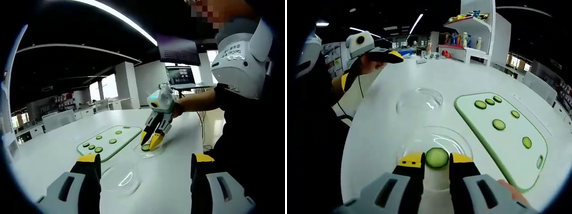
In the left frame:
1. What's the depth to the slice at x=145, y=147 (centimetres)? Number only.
28.2
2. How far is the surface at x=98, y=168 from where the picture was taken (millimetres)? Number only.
79
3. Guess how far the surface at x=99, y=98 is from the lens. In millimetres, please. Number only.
5800
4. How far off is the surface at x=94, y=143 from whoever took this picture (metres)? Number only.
0.339
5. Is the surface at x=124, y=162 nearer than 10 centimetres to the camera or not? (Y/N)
N.
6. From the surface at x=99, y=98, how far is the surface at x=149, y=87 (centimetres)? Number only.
339.6
